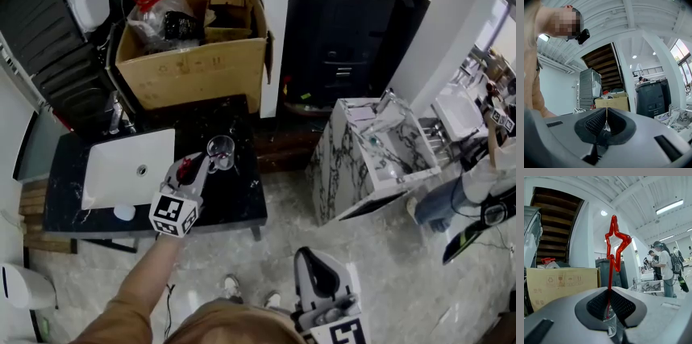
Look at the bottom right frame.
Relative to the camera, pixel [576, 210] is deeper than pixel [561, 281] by 80.9 cm.
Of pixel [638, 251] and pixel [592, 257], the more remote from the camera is pixel [638, 251].
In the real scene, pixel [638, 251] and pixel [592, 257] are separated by 601.8 cm, point to point.
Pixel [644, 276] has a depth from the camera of 137.1 cm.
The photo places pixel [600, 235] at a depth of 605.2 cm.
